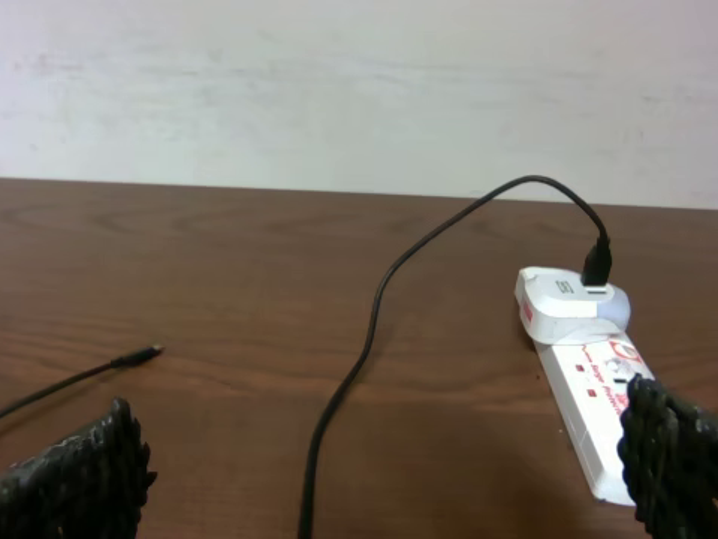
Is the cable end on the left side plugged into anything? No, it's loose
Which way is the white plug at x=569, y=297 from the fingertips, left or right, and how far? 134 millimetres right
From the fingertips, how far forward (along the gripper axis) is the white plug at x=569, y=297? 220 millimetres
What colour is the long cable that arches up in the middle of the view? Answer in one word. Black
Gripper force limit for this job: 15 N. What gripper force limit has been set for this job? The gripper force limit is set to 15 N.
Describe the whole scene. A brown wood-grain surface meets a pale wall at the back. A cable curves across the middle to a white device on the right, and the loose end of a cable lies on the left. Dark, ridged gripper fingers show in the two lower corners.
